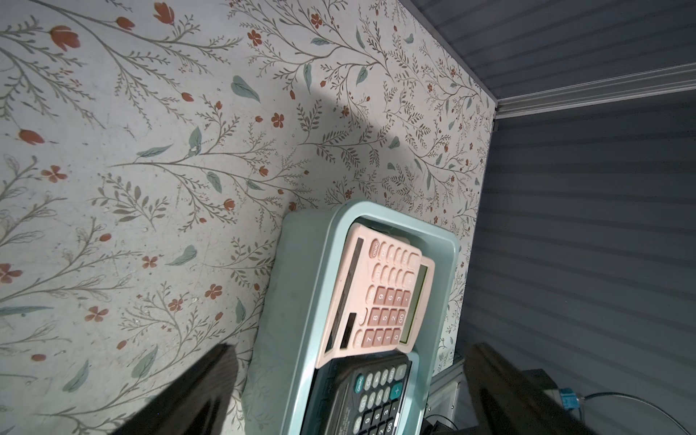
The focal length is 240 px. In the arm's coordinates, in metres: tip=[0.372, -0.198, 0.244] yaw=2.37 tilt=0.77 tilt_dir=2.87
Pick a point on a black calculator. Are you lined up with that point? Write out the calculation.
Black calculator: pixel (359, 385)
Spot straight below the gripper: (212, 246)
Error right in the picture ≈ 0.097 m
Error up in the picture ≈ -0.127 m
Picture right, in the arm's axes = (cos(yaw), sin(yaw)) = (cos(2.37), sin(2.37)) = (-0.717, 0.697)
Picture up, in the arm's axes = (-sin(yaw), cos(yaw)) = (-0.697, -0.717)
Move = error right × picture right + error up × picture up = 0.097 × (-0.717, 0.697) + (-0.127) × (-0.697, -0.717) = (0.019, 0.159) m
New position = tip + move = (0.372, -0.198) + (0.019, 0.159) = (0.391, -0.039) m
Distance to move = √(0.019² + 0.159²) = 0.160 m
Lined up (within 0.02 m)? 0.160 ≥ 0.02, so no
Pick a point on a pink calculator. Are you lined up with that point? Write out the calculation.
Pink calculator: pixel (382, 284)
Spot straight below the gripper: (212, 246)
Error right in the picture ≈ 0.132 m
Error up in the picture ≈ -0.037 m
Picture right, in the arm's axes = (cos(yaw), sin(yaw)) = (cos(2.37), sin(2.37)) = (-0.717, 0.697)
Picture up, in the arm's axes = (-sin(yaw), cos(yaw)) = (-0.697, -0.717)
Move = error right × picture right + error up × picture up = 0.132 × (-0.717, 0.697) + (-0.037) × (-0.697, -0.717) = (-0.069, 0.119) m
New position = tip + move = (0.372, -0.198) + (-0.069, 0.119) = (0.303, -0.079) m
Distance to move = √((-0.069)² + 0.119²) = 0.138 m
Lined up (within 0.02 m)? 0.138 ≥ 0.02, so no
